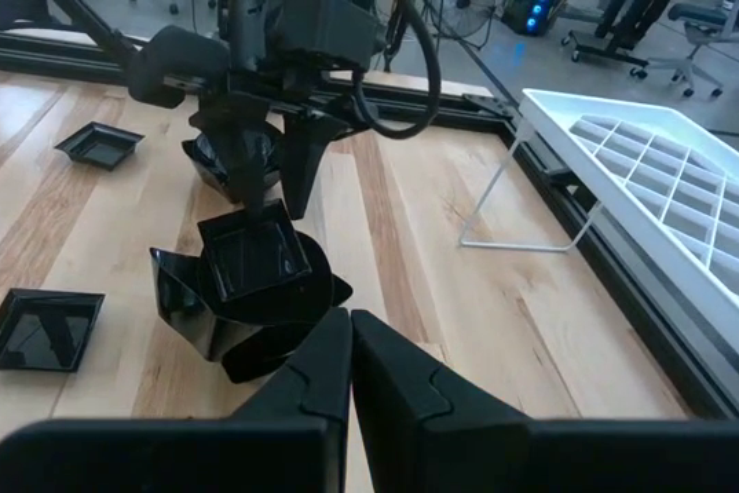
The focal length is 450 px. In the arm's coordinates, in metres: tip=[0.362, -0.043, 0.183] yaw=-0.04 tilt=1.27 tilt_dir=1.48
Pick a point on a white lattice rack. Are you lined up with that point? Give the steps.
White lattice rack: at (651, 153)
Going straight down, the gripper lands: below the picture
Error right in the picture ≈ 0.241 m
Error up in the picture ≈ 0.216 m
Picture right, in the arm's axes = (cos(yaw), sin(yaw)) = (cos(-0.04), sin(-0.04)) = (0.999, -0.040)
Picture up, in the arm's axes = (-sin(yaw), cos(yaw)) = (0.040, 0.999)
Move = error right * picture right + error up * picture up = 0.241 * (0.999, -0.040) + 0.216 * (0.040, 0.999) = (0.249, 0.206) m
New position = tip + move = (0.362, -0.043) + (0.249, 0.206) = (0.611, 0.163) m
Length of the move = sqrt(0.249^2 + 0.206^2) = 0.323 m
Lined up (within 0.02 m)? 0.323 >= 0.02, so no
